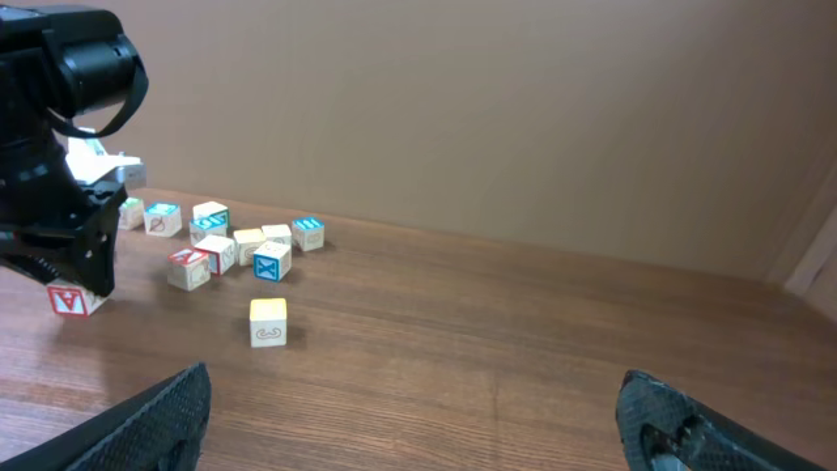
Prompt: Sorting the baseball cube at column 249, row 237 and the tree cube at column 268, row 309 by pixel row counted from the top, largest first, which ends up first in the list: the tree cube at column 268, row 309 or the baseball cube at column 249, row 237?
a: the baseball cube
b: the tree cube
Response: b

Prompt: If the robot must leave behind whichever item appears nearer the bottom of the photo, which of the tree cube at column 268, row 309 or the baseball cube at column 249, row 237 does it take?
a: the baseball cube
b: the tree cube
Response: a

Prompt: Does dragging the tree cube at column 268, row 309 leftward take it away from the middle of the image?
a: yes
b: no
Response: a

Prompt: Should a hand pushing the baseball cube at column 249, row 237 toward the gripper rest on its right side, camera's view?
a: yes
b: no
Response: b

Prompt: Would the white picture cube at column 216, row 246 be right of centre in a horizontally flipped copy of this image?
a: no
b: yes
Response: b

